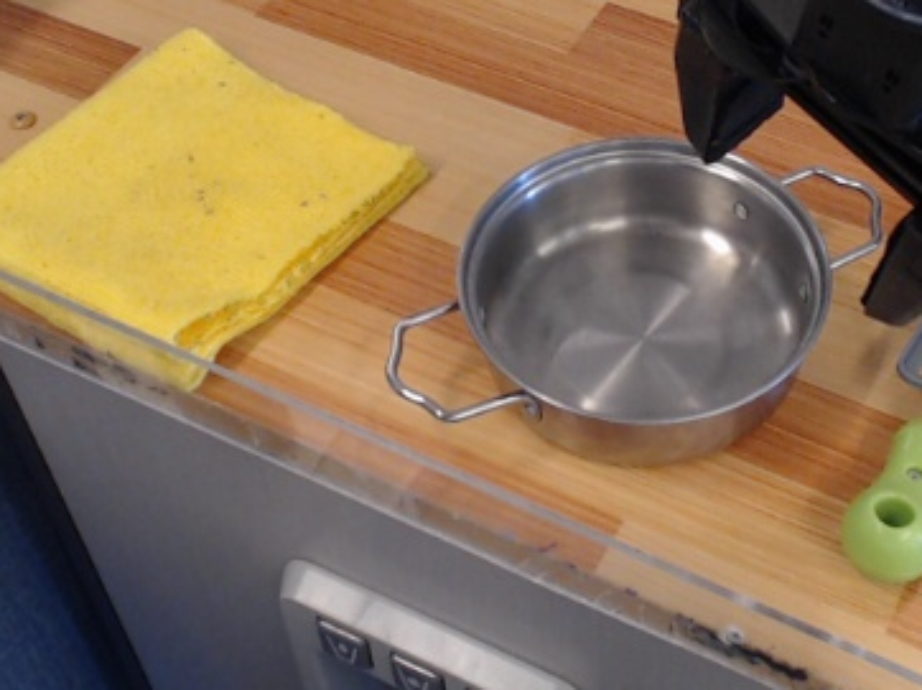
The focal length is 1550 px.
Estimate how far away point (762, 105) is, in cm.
36.2
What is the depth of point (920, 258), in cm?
31.0
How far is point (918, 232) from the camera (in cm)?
30.4
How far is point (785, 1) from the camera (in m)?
0.30
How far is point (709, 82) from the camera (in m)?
0.33
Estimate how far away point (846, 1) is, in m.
0.28
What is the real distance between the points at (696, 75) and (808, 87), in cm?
2.6
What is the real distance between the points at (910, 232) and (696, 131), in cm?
6.5
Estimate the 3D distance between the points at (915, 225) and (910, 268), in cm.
1.4
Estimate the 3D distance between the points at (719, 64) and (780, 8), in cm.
2.2
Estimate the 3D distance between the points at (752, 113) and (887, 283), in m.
0.06
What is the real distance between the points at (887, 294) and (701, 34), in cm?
6.9
